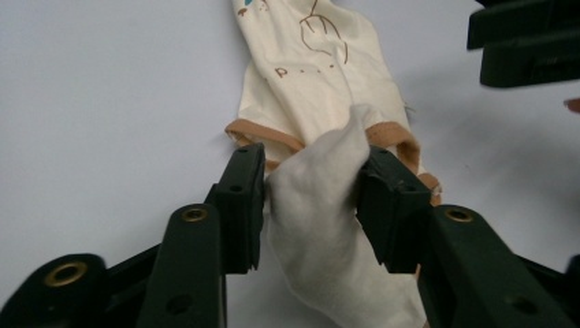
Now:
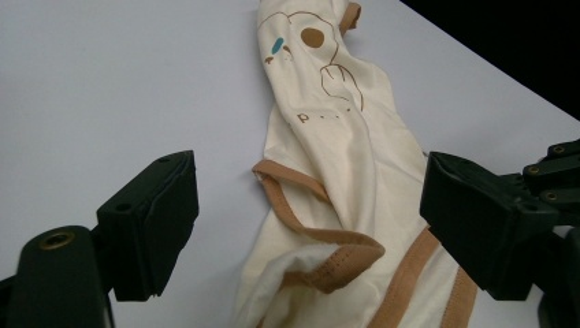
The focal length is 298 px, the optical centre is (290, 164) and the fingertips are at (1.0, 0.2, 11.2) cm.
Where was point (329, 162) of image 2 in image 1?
[309, 117]
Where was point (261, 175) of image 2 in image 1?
[236, 136]
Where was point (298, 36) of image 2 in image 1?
out of view
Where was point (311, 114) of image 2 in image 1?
[290, 68]
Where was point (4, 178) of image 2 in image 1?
out of view
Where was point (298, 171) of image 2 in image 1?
[275, 129]
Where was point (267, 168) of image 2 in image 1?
[241, 127]
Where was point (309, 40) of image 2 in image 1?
out of view
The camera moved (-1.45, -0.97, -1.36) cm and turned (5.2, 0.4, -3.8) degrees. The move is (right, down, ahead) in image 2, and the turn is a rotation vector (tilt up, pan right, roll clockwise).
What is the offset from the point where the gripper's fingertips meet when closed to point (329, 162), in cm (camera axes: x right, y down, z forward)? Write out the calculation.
Match in image 1: (309, 117)
Lens distortion: small
Corrected for the turn = (309, 117) rotated by (-5.2, -0.4, 3.8) degrees = (309, 146)
Parallax in x = 309 - 329 = -20 px
Pixels from centre = 309 - 290 = 19 px
Depth = (focal length · move right - pixels from centre · move ahead) / parallax = (298 · (-1.45) - 19 · (-1.36)) / (-20) = (-432.1 - (-25.84)) / (-20) = -406.26 / (-20) = 20.3 cm
Right of the camera = (x - centre x) · depth / focal length = (329 - 290) · 20.3 / 298 = 2.7 cm
Down from the camera = (y - centre y) · depth / focal length = (162 - 164) · 20.3 / 298 = -0.1 cm
From the fingertips = (right, down, depth) - fingertips = (2.7, -0.1, 20.3) - (1.0, 0.2, 11.2) = (1.7, -0.3, 9.1) cm
Between the fingers? no
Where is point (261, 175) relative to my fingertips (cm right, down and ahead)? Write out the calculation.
Match in image 1: (236, 136)
Lens distortion: small
Corrected for the turn = (236, 136) rotated by (-5.2, -0.4, 3.8) degrees = (235, 160)
Parallax in x = 235 - 261 = -26 px
Pixels from centre = 235 - 290 = -55 px
Depth = (focal length · move right - pixels from centre · move ahead) / parallax = (298 · (-1.45) - (-55) · (-1.36)) / (-26) = (-432.1 - 74.8) / (-26) = -506.9 / (-26) = 19.5 cm
Right of the camera = (x - centre x) · depth / focal length = (261 - 290) · 19.5 / 298 = -1.9 cm
Down from the camera = (y - centre y) · depth / focal length = (175 - 164) · 19.5 / 298 = 0.7 cm
From the fingertips = (right, down, depth) - fingertips = (-1.9, 0.7, 19.5) - (1.0, 0.2, 11.2) = (-2.9, 0.5, 8.3) cm
Between the fingers? no
